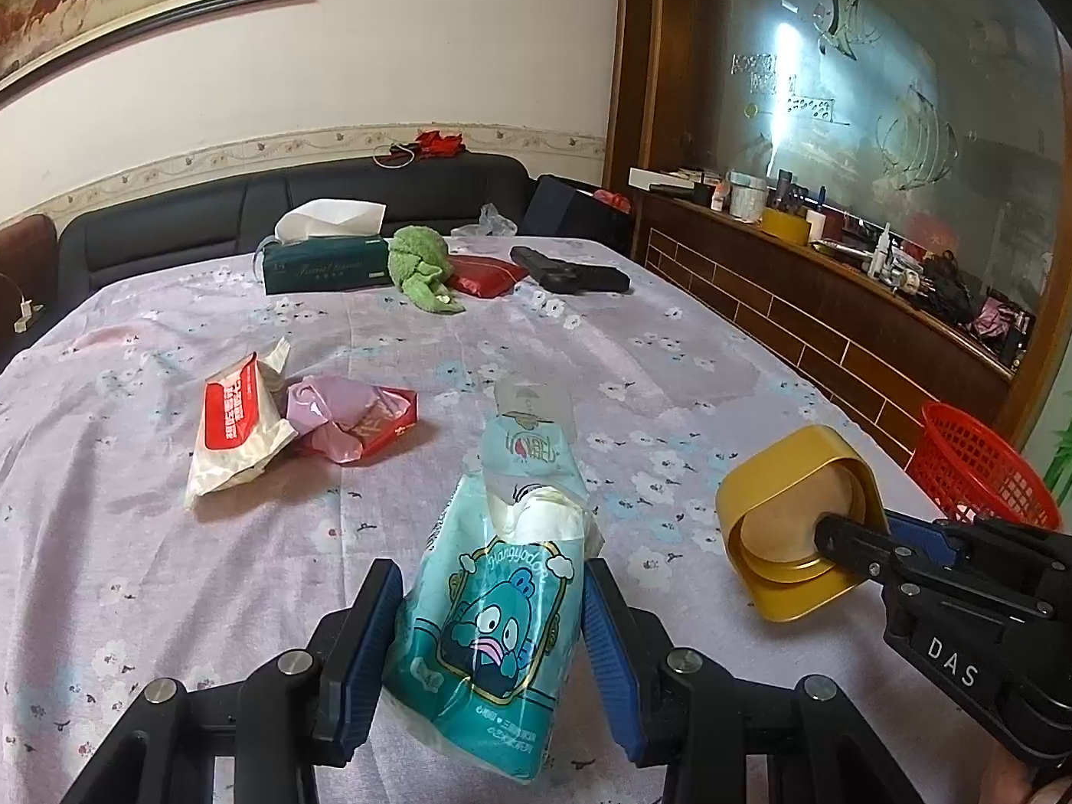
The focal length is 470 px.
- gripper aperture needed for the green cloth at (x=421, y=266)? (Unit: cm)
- Probably around 6.7 cm.
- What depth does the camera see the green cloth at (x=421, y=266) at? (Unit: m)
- Its depth is about 0.465 m.
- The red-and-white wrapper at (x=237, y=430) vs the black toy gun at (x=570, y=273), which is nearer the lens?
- The red-and-white wrapper.
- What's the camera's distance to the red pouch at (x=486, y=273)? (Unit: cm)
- It's roughly 50.6 cm from the lens.
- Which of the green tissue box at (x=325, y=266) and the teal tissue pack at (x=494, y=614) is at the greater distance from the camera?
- the green tissue box
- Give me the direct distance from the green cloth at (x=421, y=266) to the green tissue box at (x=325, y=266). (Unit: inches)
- About 4.2 in.
